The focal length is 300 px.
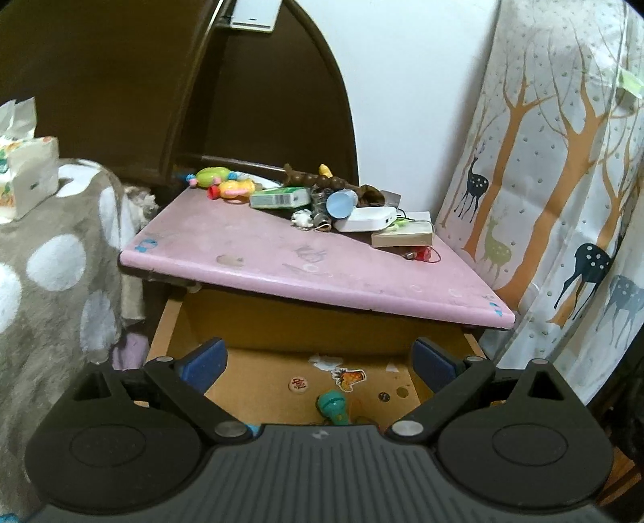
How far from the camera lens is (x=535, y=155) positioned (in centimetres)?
33.0

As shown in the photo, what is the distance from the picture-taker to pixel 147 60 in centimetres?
32.7

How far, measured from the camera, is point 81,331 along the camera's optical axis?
0.23m

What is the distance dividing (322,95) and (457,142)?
337mm

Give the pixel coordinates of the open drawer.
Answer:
(282, 382)

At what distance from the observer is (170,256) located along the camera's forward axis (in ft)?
0.86

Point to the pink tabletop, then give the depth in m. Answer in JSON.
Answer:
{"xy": [282, 258], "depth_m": 0.315}

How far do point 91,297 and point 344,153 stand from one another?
0.51m

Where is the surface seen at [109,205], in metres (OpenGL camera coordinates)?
(-0.269, 0.079, -0.311)

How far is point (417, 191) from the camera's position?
2.192ft

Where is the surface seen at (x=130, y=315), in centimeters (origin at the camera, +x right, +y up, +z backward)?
(-25.2, -6.4, -34.0)

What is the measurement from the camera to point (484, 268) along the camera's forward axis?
42.7cm

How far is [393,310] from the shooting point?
0.30m

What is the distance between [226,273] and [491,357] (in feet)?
1.33

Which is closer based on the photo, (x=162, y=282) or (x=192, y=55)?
(x=162, y=282)

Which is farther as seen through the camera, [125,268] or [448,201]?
[448,201]

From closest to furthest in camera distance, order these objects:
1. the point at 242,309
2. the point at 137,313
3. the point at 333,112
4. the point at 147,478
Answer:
the point at 147,478, the point at 242,309, the point at 137,313, the point at 333,112

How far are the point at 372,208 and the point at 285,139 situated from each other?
0.25m

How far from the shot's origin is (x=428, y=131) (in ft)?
1.95
